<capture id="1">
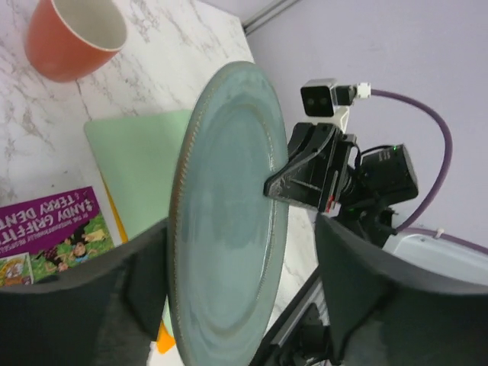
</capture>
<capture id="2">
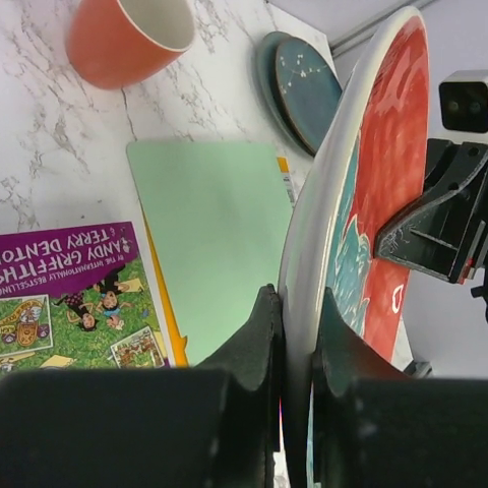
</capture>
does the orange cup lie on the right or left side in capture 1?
Left

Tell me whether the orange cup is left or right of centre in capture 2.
Left

